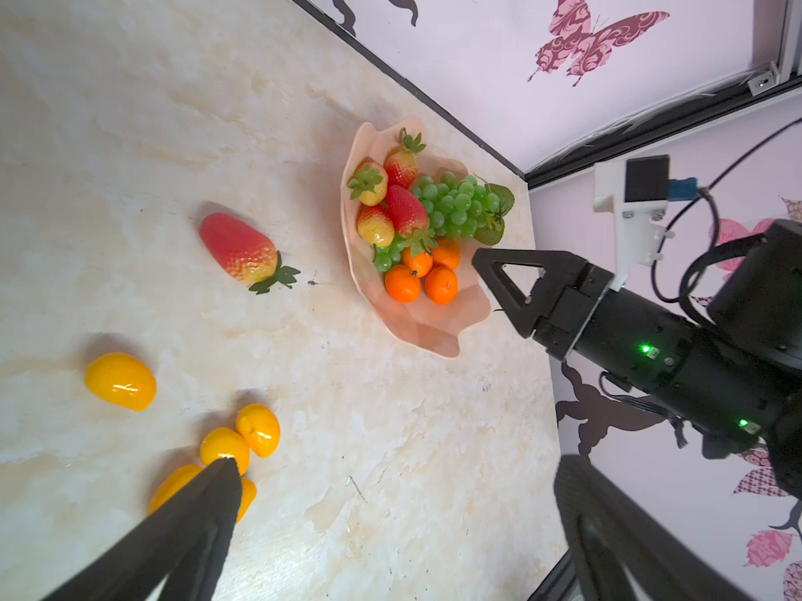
The separation between the fingertips and the fruit bowl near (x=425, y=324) measures 0.30 m.
With respect to the fingers, the strawberry near (x=401, y=159) is located on the right.
Looking through the wrist camera, the vertical separation between the gripper's forward line and the strawberry near (x=401, y=159) is 0.04 m up.
To be level with the strawberry near (x=401, y=159), the gripper must still advance 0.32 m.
